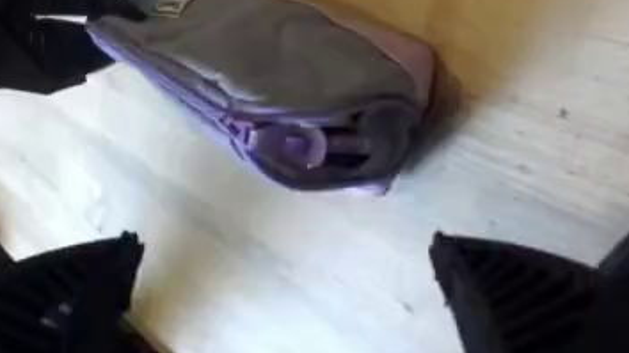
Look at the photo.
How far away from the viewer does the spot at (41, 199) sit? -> 69.5 centimeters
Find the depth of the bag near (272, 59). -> 30.0 centimeters
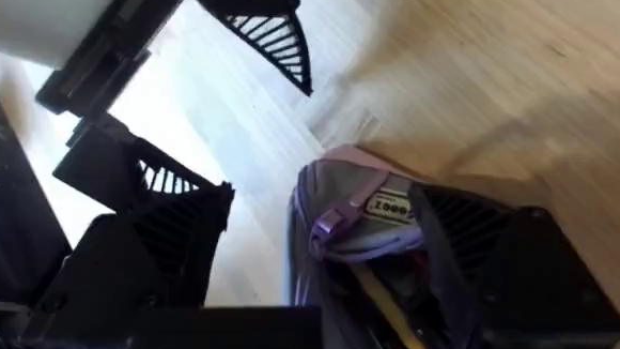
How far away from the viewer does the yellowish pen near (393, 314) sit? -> 23.3 centimeters
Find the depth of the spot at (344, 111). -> 28.5 centimeters
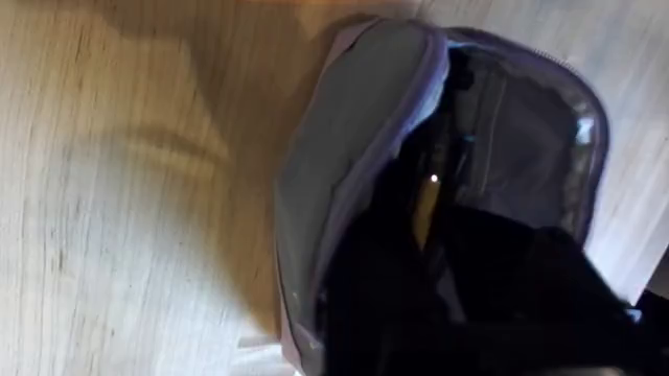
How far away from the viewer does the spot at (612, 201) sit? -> 32.8 centimeters
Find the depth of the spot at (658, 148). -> 32.7 centimeters
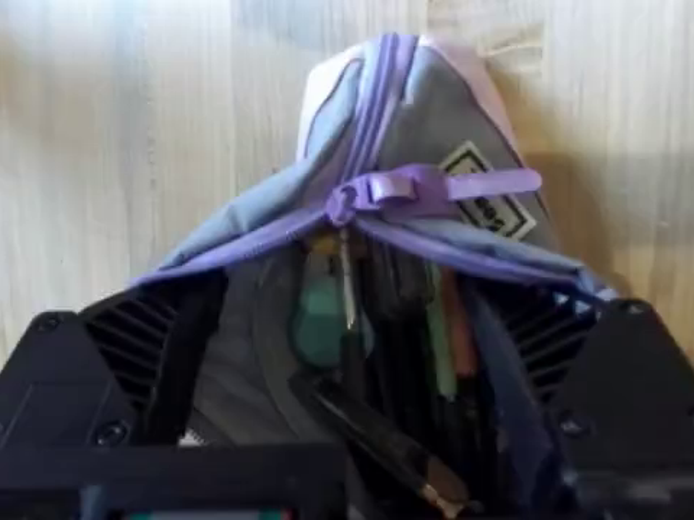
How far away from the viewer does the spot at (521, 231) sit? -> 18.8 centimeters
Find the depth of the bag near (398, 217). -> 17.8 centimeters
